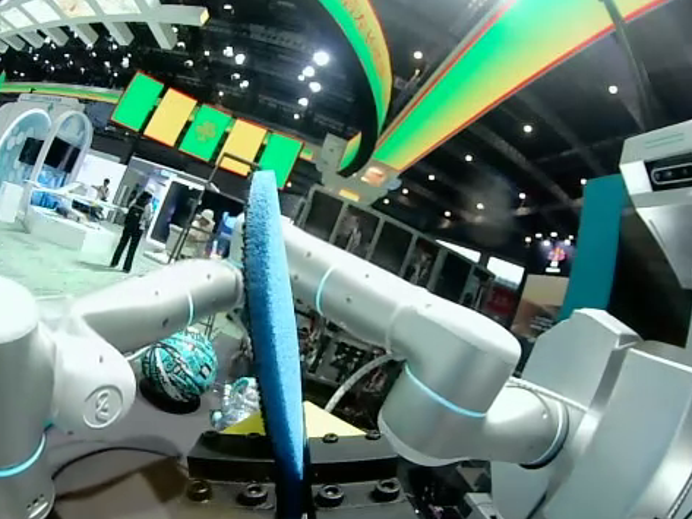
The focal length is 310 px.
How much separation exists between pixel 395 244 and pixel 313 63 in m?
4.59

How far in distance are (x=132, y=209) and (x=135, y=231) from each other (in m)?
0.38

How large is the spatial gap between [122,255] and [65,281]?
1.99 meters

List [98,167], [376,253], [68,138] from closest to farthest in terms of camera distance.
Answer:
1. [376,253]
2. [68,138]
3. [98,167]

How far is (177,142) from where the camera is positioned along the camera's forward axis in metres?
6.20

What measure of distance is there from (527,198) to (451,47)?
4018 mm

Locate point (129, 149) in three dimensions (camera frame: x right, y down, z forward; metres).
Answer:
(-5.014, -2.807, 5.745)

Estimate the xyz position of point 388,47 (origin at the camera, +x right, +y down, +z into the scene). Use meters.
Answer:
(0.802, -3.481, 4.181)

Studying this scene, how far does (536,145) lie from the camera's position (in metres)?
4.95

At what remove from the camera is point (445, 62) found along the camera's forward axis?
388.6cm

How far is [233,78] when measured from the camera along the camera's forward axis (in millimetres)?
5976

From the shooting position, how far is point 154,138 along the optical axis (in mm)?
5890

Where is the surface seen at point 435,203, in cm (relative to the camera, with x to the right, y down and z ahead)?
(215.5, -135.4, 717.9)

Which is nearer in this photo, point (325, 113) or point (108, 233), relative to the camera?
point (108, 233)

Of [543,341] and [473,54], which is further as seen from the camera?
[473,54]

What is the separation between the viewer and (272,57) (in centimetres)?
513.8

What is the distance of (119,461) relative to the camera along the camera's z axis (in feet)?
1.32

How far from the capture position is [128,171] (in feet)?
18.51

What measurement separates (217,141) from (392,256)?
5.94 meters

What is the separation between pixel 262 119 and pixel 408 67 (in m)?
3.91

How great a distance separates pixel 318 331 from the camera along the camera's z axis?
232.0cm

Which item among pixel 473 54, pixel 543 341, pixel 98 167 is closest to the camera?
pixel 543 341

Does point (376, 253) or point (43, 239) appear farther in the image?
point (43, 239)
